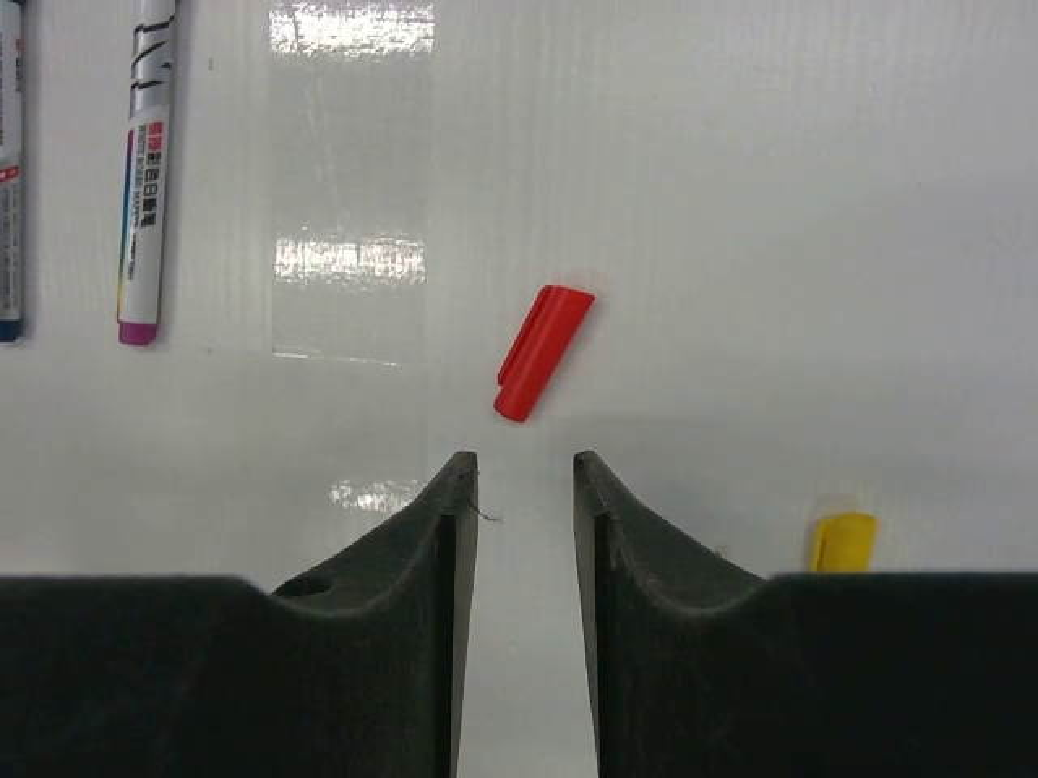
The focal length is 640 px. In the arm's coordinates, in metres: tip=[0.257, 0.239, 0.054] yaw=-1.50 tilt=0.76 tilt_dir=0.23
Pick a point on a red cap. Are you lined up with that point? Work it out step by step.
Red cap: pixel (560, 308)
Going straight down, the gripper lands at: (547, 431)
Error right in the image: about 0.006 m
Error up in the image: about 0.036 m
Image right, in the arm's axes = (cos(yaw), sin(yaw)) = (cos(-1.50), sin(-1.50)) = (0.071, -0.997)
Image up, in the arm's axes = (-sin(yaw), cos(yaw)) = (0.997, 0.071)
Move = error right * image right + error up * image up = 0.006 * (0.071, -0.997) + 0.036 * (0.997, 0.071) = (0.036, -0.003) m
Goal = tip + move = (0.257, 0.239) + (0.036, -0.003) = (0.293, 0.236) m
Length of the move = sqrt(0.036^2 + (-0.003)^2) = 0.036 m
Lined up (within 0.02 m)? 0.036 >= 0.02, so no
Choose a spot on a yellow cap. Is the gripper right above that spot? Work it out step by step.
Yellow cap: pixel (845, 535)
Going straight down, the gripper lands at: (547, 431)
Error right in the image: about 0.084 m
Error up in the image: about -0.027 m
Image right, in the arm's axes = (cos(yaw), sin(yaw)) = (cos(-1.50), sin(-1.50)) = (0.071, -0.997)
Image up, in the arm's axes = (-sin(yaw), cos(yaw)) = (0.997, 0.071)
Move = error right * image right + error up * image up = 0.084 * (0.071, -0.997) + (-0.027) * (0.997, 0.071) = (-0.021, -0.086) m
Goal = tip + move = (0.257, 0.239) + (-0.021, -0.086) = (0.236, 0.153) m
Length of the move = sqrt((-0.021)^2 + (-0.086)^2) = 0.089 m
Lined up (within 0.02 m)? 0.089 >= 0.02, so no
